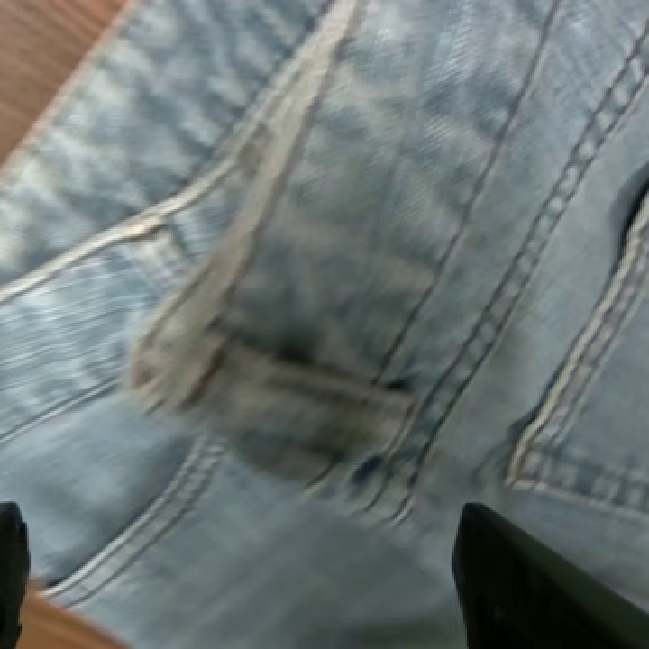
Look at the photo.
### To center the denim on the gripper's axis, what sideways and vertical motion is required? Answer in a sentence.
Adjust 0.038 meters right and 0.012 meters up.

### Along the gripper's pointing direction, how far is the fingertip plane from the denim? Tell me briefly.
Roughly 0.089 meters ahead of the tips.

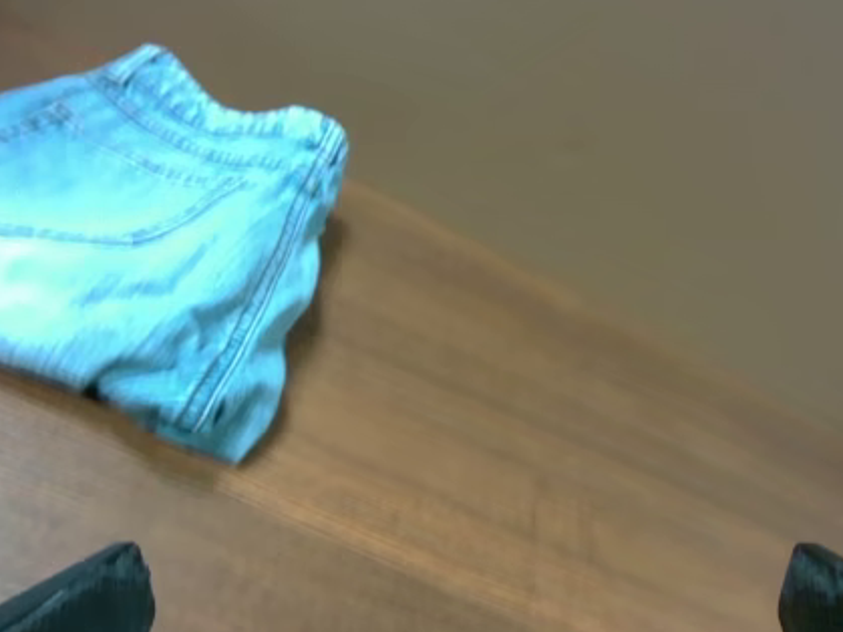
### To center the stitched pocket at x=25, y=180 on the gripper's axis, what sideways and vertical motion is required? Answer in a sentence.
Adjust 0.236 meters left and 0.000 meters up.

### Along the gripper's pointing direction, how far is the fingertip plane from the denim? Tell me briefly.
Roughly 0.253 meters ahead of the tips.

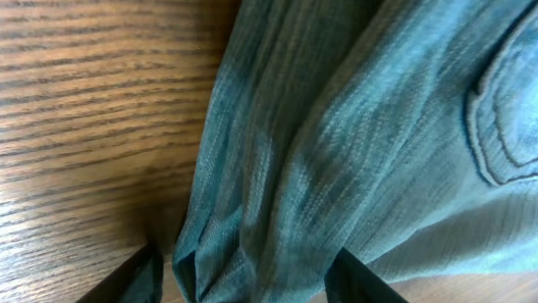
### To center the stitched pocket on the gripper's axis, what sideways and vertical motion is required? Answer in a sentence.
Adjust 0.088 meters right and 0.038 meters up.

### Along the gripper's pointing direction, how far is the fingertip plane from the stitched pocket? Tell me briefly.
Roughly 0.029 meters ahead of the tips.

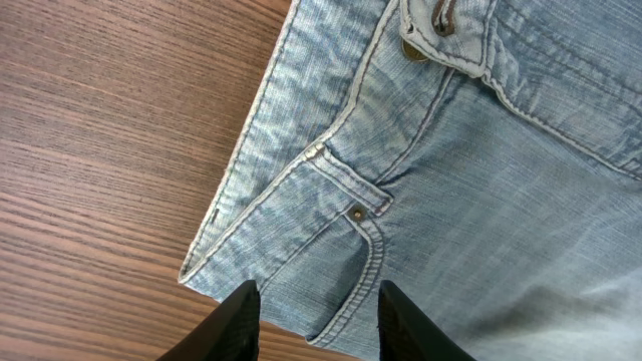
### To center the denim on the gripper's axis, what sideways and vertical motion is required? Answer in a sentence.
Adjust 0.079 meters right and 0.017 meters up.

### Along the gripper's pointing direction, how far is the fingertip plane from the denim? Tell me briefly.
Roughly 0.086 meters ahead of the tips.

